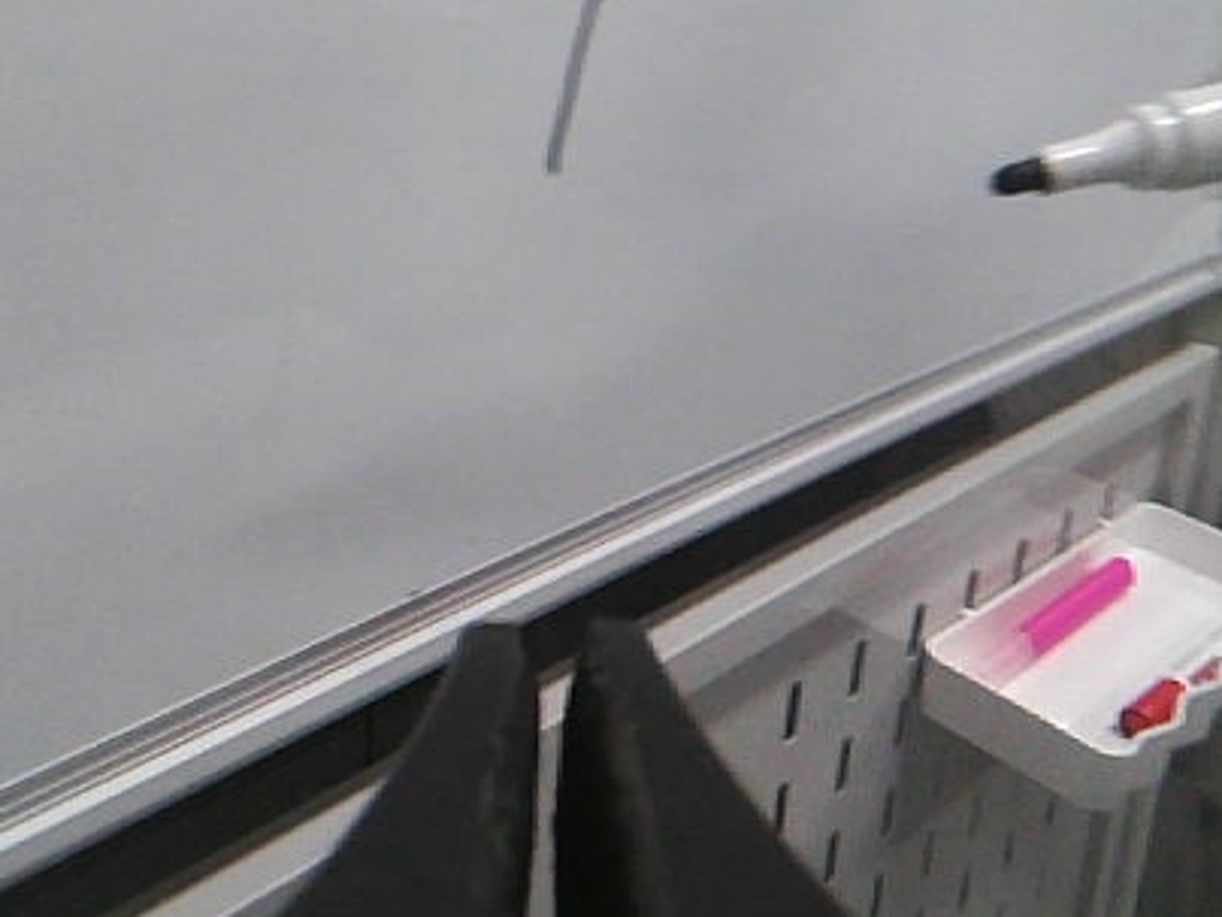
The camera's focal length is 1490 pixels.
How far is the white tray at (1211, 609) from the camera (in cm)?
61.4
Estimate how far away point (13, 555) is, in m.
0.282
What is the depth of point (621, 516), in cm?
41.0
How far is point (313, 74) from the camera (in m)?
0.302
